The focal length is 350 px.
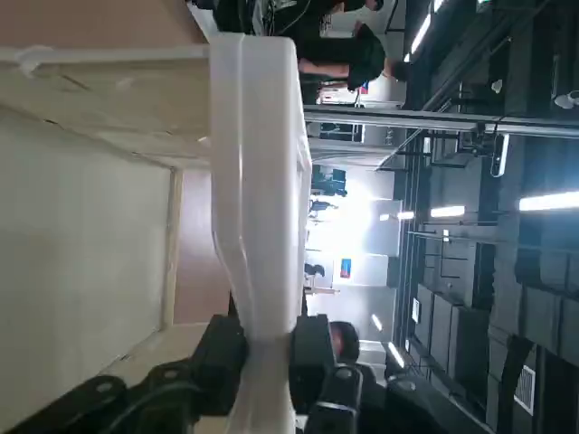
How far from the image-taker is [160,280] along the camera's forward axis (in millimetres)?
508

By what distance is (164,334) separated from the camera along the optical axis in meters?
0.503

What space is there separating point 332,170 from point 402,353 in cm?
386.1

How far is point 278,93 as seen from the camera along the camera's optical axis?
0.363 ft

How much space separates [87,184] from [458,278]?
599.5cm

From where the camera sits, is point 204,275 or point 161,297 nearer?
point 161,297

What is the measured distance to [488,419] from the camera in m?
4.471

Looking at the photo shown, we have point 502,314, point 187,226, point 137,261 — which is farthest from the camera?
point 502,314

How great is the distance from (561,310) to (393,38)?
5751 mm

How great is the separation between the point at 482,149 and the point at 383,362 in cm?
672.5

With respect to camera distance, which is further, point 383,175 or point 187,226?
point 383,175

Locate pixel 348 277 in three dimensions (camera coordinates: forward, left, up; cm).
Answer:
(686.9, -110.6, -110.6)

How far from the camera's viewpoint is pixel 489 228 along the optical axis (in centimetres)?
456.8

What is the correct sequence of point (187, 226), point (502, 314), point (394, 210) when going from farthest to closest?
point (394, 210) > point (502, 314) > point (187, 226)

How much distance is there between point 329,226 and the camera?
22.493ft

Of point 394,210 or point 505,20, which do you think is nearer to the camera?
point 505,20

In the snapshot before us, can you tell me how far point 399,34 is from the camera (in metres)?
6.822

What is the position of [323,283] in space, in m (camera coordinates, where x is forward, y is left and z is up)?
(6.873, -0.610, -1.230)

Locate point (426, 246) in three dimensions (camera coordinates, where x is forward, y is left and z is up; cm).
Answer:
(672.4, -258.4, -49.3)

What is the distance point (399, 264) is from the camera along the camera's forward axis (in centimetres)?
683.9

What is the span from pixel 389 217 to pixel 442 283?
1565mm

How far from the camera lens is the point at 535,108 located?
11.766ft

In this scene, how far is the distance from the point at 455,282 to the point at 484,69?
319.6 cm
